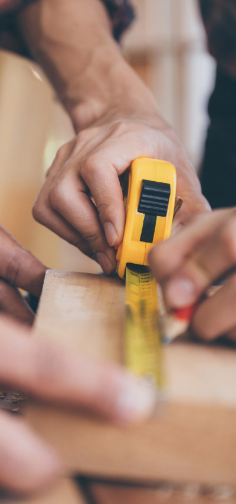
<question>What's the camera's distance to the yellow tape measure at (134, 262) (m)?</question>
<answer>around 0.309 metres</answer>
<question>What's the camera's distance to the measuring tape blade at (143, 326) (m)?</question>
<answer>around 0.249 metres</answer>
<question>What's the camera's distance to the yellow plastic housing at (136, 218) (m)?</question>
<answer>around 0.302 metres</answer>
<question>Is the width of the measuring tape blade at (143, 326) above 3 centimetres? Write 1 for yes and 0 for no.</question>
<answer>0</answer>
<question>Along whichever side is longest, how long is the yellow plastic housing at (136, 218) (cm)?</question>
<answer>around 6.7 centimetres</answer>
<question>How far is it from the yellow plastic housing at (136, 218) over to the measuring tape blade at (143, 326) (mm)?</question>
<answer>around 74 millimetres</answer>
